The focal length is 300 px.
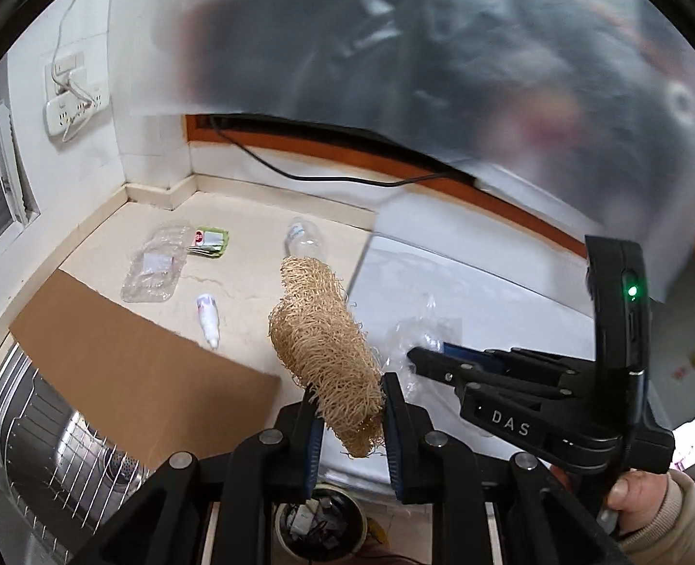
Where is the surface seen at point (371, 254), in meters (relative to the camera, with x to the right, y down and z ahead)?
(0.040, -0.047, 0.498)

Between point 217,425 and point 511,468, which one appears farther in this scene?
point 217,425

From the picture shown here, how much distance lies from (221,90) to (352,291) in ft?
1.173

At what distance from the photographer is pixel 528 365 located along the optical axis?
0.166m

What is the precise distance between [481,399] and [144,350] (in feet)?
1.210

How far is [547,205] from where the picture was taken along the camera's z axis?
35.3 cm

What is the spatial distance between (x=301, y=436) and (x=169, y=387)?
28.5 centimetres

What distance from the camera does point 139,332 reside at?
1.049 ft

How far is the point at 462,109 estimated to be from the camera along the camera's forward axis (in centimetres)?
31.7

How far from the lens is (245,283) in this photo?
412mm

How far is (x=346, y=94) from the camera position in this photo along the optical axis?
1.097ft

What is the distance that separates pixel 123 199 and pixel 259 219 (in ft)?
1.161

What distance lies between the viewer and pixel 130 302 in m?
0.352

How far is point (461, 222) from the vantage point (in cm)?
47.3

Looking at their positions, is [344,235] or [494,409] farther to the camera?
[344,235]

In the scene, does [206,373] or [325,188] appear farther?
[325,188]

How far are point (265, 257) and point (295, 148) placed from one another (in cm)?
19.2

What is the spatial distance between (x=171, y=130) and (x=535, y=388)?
63.7 cm

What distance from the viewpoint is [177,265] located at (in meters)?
0.415

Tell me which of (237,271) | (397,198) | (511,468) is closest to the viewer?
(511,468)

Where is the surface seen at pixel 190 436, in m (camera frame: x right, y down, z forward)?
(-0.165, 0.156, 0.248)

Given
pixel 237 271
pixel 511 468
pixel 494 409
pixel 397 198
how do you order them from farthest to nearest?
pixel 397 198
pixel 237 271
pixel 494 409
pixel 511 468

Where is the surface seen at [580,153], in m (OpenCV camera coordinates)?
(0.325, -0.191, 0.292)
